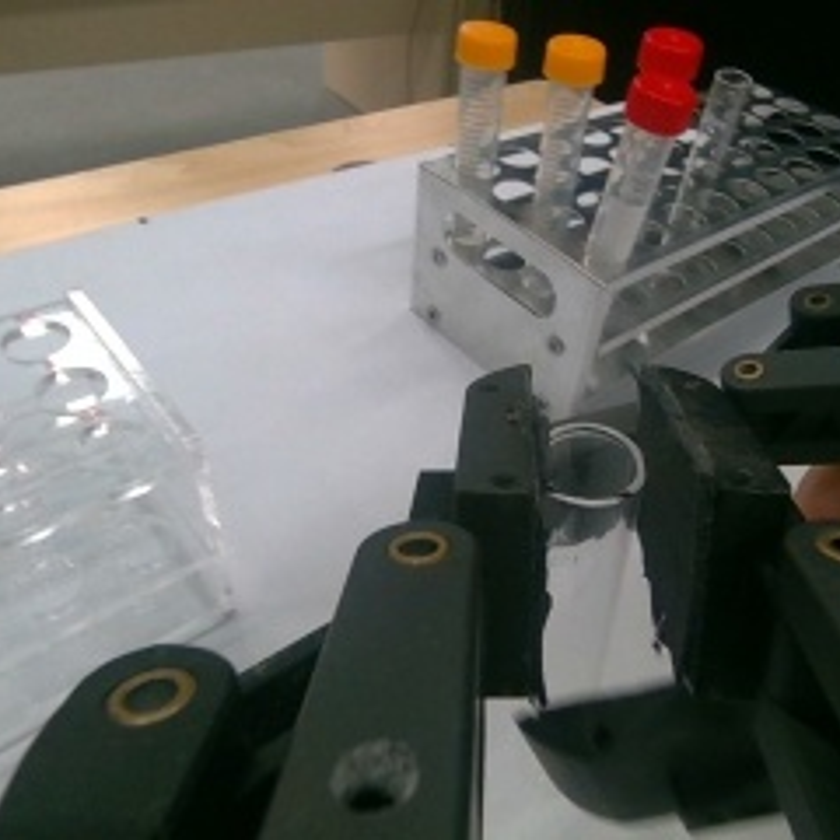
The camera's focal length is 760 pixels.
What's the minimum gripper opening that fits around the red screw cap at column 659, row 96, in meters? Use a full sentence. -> The width across the red screw cap at column 659, row 96 works out to 0.020 m.
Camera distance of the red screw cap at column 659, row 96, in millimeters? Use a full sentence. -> From the lens, the red screw cap at column 659, row 96 is about 228 mm away.
